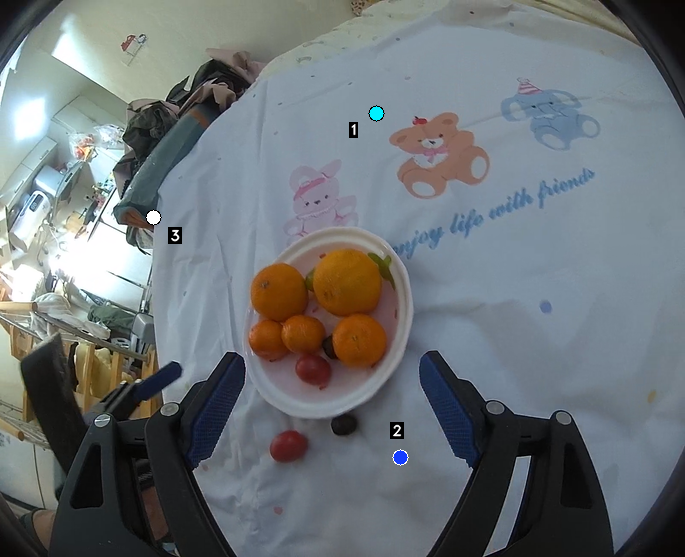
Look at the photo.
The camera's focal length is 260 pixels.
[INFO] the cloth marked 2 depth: 17.1 cm
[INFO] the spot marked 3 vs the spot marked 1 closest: the spot marked 1
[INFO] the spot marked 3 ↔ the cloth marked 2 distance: 59.2 cm
